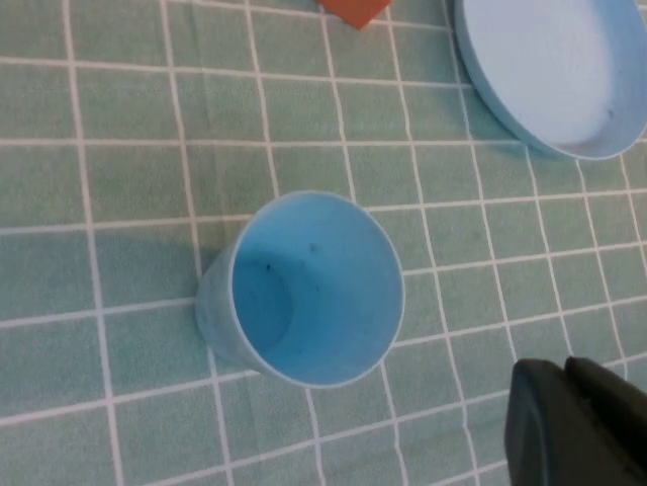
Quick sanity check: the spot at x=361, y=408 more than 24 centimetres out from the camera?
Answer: yes
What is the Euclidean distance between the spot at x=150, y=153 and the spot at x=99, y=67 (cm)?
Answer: around 4.7 centimetres
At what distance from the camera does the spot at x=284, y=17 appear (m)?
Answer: around 0.351 metres
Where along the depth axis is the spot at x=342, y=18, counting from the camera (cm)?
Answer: around 36.9 centimetres
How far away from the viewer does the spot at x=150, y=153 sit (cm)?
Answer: around 30.3 centimetres
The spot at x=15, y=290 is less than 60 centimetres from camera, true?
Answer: yes
